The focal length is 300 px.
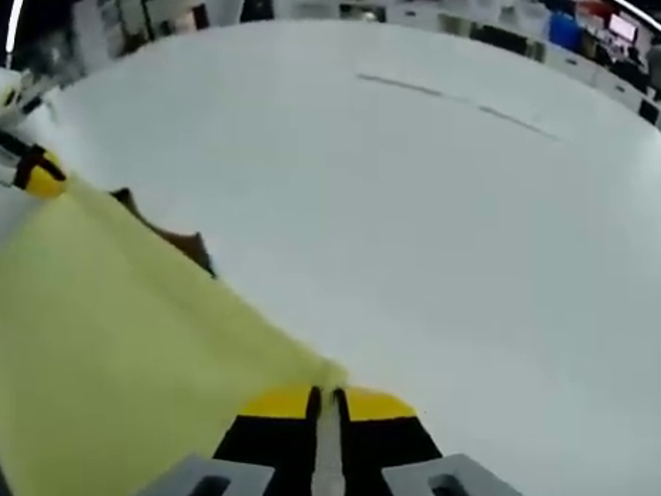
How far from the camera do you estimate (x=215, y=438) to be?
10.6cm

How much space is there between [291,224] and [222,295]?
64mm

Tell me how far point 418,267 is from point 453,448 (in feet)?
0.322

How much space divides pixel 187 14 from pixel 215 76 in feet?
17.216

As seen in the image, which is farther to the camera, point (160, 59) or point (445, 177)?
point (160, 59)

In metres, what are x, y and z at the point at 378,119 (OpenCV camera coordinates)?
(0.048, -0.131, 0.284)

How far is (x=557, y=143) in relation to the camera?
0.884 ft

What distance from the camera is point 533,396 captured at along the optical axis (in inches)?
4.34

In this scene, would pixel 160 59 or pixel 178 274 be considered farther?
pixel 160 59

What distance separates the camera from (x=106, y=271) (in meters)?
0.168

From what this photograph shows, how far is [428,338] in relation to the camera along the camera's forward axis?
0.137m

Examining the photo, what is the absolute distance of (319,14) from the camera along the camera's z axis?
7.403 feet

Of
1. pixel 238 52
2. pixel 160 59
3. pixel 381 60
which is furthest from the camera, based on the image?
pixel 160 59

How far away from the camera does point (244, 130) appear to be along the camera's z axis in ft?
0.921

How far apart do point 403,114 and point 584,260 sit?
0.225 m

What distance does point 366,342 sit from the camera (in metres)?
0.137

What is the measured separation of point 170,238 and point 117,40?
20.706 ft

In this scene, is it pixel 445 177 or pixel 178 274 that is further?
pixel 445 177

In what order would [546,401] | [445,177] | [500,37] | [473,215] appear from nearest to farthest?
[546,401] < [473,215] < [445,177] < [500,37]

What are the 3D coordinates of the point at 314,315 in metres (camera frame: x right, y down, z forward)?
(-0.008, 0.034, 0.147)

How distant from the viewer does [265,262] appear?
0.170 metres

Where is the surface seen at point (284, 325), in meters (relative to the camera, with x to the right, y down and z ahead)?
(-0.023, 0.038, 0.144)

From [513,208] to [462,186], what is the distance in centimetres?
4.4
